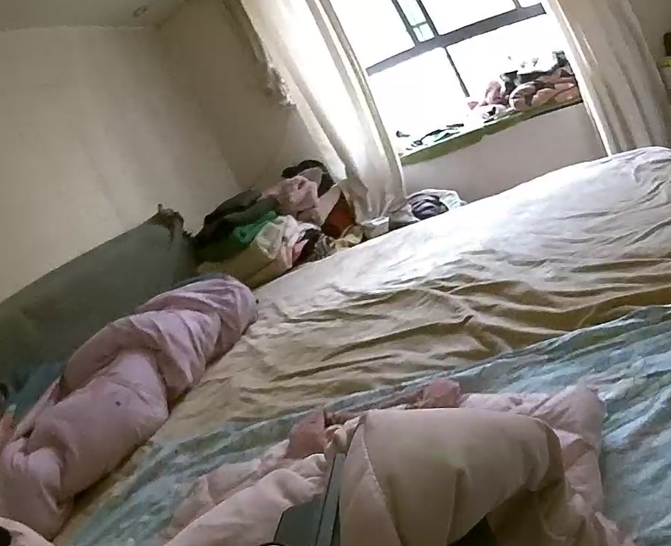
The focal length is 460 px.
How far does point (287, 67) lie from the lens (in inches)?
105.63

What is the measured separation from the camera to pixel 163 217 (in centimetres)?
236.4

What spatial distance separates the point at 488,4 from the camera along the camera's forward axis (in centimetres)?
282.9

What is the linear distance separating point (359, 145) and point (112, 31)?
202.3 centimetres

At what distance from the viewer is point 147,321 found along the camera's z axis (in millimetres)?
1202

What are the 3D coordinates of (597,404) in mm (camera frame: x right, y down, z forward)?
(242, 114, 356)

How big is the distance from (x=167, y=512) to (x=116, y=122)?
2523 millimetres

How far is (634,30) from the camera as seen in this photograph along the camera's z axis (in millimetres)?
1943

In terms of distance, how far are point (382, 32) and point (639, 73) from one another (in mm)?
1868

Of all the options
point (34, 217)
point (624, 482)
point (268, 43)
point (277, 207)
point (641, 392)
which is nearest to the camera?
point (624, 482)

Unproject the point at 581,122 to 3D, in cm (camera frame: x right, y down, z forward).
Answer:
(142.7, -97.6, 235.6)

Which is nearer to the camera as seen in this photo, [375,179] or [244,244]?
[244,244]

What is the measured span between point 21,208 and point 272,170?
174.0cm

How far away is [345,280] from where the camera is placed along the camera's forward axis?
148.4 centimetres

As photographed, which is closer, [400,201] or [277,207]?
[277,207]

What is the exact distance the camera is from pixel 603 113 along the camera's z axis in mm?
2160

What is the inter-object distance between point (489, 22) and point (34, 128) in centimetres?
299.4

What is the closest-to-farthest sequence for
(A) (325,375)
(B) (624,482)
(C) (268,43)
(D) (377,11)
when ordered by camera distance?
(B) (624,482) → (A) (325,375) → (C) (268,43) → (D) (377,11)

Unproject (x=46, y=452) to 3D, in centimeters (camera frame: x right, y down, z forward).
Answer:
(-69.7, 37.9, 85.3)

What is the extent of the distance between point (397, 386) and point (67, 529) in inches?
32.92

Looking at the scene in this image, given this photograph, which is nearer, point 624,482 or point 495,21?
point 624,482

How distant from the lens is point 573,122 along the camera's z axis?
2.378 meters

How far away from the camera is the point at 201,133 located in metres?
3.125
